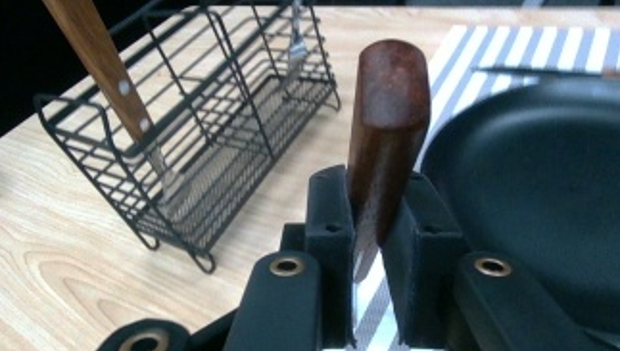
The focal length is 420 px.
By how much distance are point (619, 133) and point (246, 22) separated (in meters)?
0.478

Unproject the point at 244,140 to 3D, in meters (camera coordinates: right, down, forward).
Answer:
(-0.064, -0.034, 0.414)

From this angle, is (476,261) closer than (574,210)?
Yes

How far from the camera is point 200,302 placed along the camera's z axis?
29.2 cm

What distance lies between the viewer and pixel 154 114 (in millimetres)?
501

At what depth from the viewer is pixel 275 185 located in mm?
358

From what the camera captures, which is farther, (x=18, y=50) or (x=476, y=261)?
(x=18, y=50)

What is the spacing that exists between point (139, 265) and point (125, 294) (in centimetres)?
2.5

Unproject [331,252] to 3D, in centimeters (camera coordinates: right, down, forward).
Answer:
(0.4, 1.4, 7.5)

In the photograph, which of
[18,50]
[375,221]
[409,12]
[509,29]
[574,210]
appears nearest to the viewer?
[375,221]

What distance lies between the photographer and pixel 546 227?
0.840 feet

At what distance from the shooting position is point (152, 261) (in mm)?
332

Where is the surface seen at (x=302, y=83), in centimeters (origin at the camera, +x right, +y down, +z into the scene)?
(-0.8, -9.6, 43.8)

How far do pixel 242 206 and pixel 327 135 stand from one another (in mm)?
115

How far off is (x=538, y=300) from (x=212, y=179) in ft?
1.139

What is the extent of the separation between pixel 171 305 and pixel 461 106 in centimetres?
28.8

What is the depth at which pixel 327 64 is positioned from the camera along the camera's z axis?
0.377m

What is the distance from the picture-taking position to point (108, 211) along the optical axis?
39.2 centimetres

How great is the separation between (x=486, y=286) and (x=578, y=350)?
0.050 ft

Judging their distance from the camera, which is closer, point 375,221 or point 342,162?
point 375,221

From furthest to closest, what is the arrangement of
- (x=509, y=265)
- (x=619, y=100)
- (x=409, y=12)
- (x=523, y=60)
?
(x=409, y=12), (x=523, y=60), (x=619, y=100), (x=509, y=265)

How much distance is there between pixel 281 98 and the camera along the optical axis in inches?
17.56

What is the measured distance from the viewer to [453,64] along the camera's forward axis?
0.418 m
